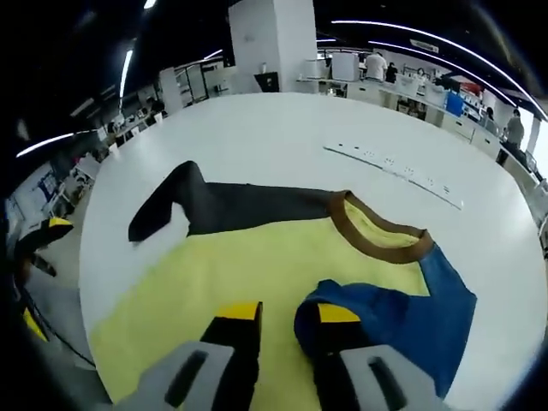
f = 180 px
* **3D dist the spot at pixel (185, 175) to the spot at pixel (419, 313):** 0.373 meters
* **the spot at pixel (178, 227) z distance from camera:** 0.231 meters
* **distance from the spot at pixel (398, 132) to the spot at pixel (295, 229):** 0.472 meters
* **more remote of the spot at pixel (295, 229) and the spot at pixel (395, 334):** The spot at pixel (295, 229)
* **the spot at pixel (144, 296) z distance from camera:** 0.157 meters
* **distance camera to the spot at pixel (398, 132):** 0.412 meters
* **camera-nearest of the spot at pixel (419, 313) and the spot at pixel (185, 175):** The spot at pixel (419, 313)
